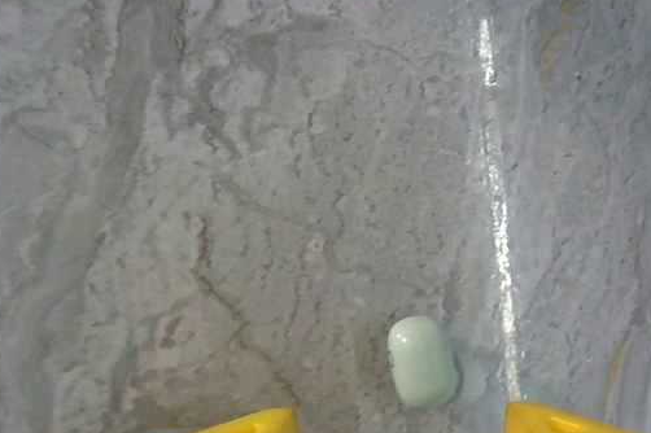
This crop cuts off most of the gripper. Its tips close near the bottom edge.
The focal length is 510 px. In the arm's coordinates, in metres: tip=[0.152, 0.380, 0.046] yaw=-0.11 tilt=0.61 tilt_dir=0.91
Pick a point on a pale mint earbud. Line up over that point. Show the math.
Pale mint earbud: at (423, 366)
Spot straight below the gripper: (360, 395)
Error right in the image ≈ 0.015 m
Error up in the image ≈ 0.006 m
Image right, in the arm's axes = (cos(yaw), sin(yaw)) = (cos(-0.11), sin(-0.11)) = (0.994, -0.110)
Image up, in the arm's axes = (-sin(yaw), cos(yaw)) = (0.110, 0.994)
Move = error right * image right + error up * image up = 0.015 * (0.994, -0.110) + 0.006 * (0.110, 0.994) = (0.016, 0.004) m
Target = tip + move = (0.152, 0.380) + (0.016, 0.004) = (0.168, 0.384) m
Distance to move = sqrt(0.016^2 + 0.004^2) = 0.016 m
Lined up already (within 0.02 m)? 0.016 < 0.02, so yes
